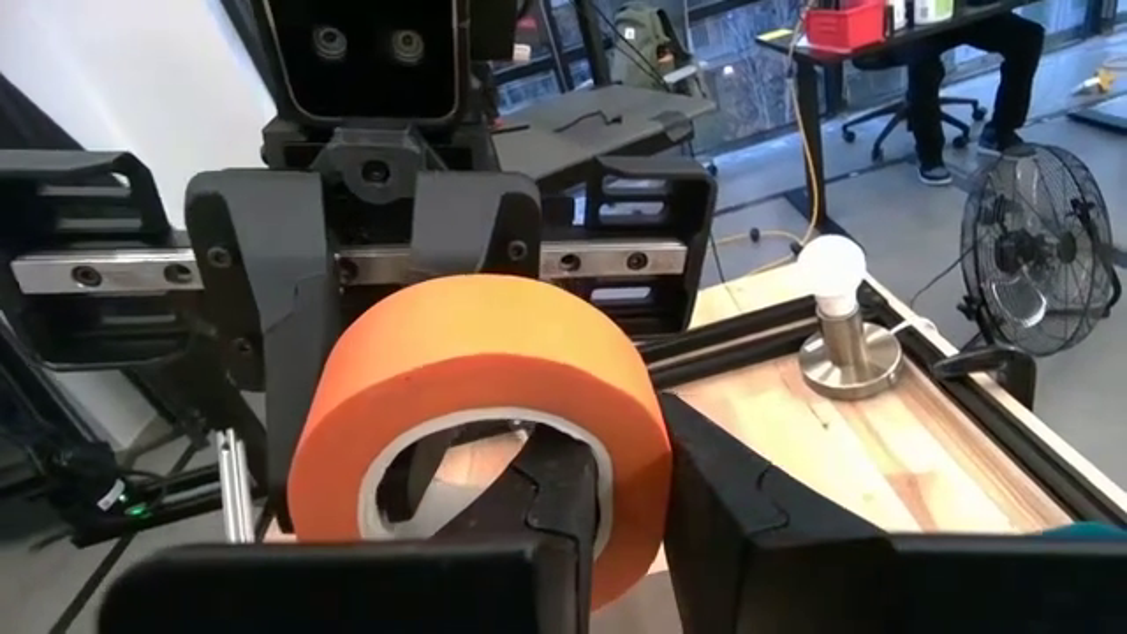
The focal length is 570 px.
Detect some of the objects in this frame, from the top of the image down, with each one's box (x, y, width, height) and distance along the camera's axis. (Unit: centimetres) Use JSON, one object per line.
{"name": "black fan", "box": [960, 144, 160, 212], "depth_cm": 148.3}
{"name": "light bulb lamp", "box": [798, 236, 105, 164], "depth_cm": 56.2}

